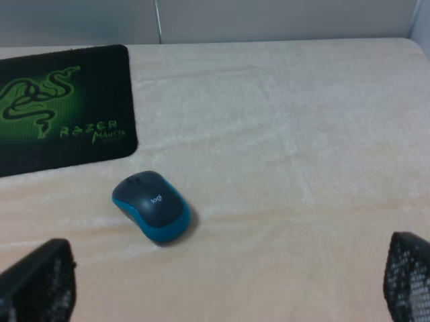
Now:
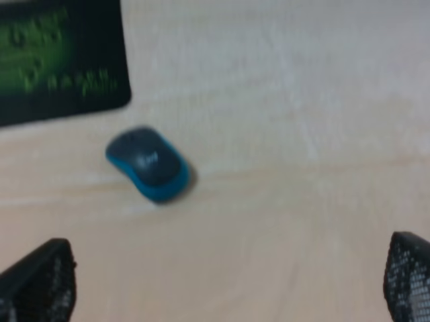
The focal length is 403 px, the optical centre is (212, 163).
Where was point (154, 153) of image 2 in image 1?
[159, 196]
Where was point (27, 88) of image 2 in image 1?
[40, 137]
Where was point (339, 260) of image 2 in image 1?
[336, 300]
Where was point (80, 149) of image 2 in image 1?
[88, 193]
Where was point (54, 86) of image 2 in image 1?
[65, 136]
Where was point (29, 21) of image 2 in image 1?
[44, 75]
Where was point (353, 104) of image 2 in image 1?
[346, 151]
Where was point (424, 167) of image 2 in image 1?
[415, 210]
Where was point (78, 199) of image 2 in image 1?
[85, 241]
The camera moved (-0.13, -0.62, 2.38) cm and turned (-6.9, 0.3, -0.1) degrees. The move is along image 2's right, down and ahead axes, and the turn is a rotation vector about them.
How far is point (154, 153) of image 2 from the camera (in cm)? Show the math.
Same point in image 1: (159, 196)
Lens distortion: small
Corrected for the turn = (159, 196) rotated by (6.9, -0.3, 0.1) degrees = (157, 147)
Shift in y = 147 − 153 = -6 px, too small to triangulate
Depth ≈ 37.7 cm
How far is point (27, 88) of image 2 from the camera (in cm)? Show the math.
Same point in image 1: (40, 137)
Lens distortion: small
Corrected for the turn = (40, 137) rotated by (6.9, -0.3, 0.1) degrees = (35, 87)
Shift in x = 35 − 27 = 8 px, too small to triangulate
Depth ≈ 48.2 cm
